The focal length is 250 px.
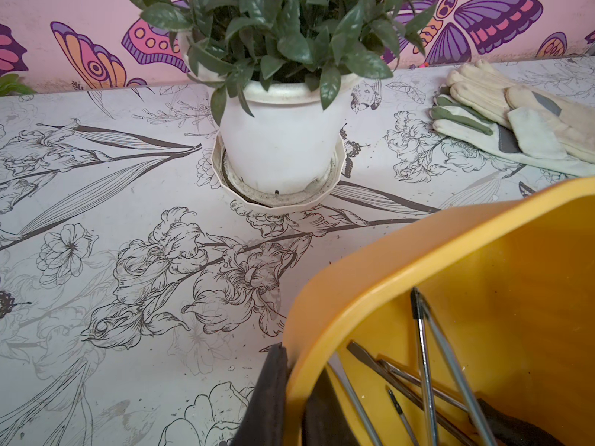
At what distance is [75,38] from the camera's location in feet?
1.160

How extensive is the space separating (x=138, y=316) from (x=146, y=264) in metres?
0.047

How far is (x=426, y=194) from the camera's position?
1.018 ft

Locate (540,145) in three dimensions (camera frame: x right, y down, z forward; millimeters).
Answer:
(323, -97, 332)

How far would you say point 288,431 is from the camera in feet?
0.195

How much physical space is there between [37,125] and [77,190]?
14.2 centimetres

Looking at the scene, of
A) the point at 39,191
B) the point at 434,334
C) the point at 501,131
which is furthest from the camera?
the point at 501,131

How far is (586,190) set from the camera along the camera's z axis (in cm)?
7.5

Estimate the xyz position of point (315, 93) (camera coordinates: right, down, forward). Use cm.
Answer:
(1.2, -8.3, 17.0)

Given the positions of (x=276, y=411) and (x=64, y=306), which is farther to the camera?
(x=64, y=306)

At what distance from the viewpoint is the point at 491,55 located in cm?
48.5

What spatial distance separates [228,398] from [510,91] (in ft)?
1.696

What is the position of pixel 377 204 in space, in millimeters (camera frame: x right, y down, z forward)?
(95, -21, 299)

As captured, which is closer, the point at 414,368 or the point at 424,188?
the point at 414,368

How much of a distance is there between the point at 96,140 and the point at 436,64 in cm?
58.7

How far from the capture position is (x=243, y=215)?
11.24 inches

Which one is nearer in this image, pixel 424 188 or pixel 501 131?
pixel 424 188

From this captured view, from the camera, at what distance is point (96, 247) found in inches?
10.30

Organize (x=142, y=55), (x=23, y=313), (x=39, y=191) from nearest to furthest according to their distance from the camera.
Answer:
(x=23, y=313) → (x=39, y=191) → (x=142, y=55)

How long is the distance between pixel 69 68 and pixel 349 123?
436 mm

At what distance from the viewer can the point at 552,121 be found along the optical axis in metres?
0.346

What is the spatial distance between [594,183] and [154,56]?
49.9 centimetres

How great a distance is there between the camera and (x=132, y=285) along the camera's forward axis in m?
0.244
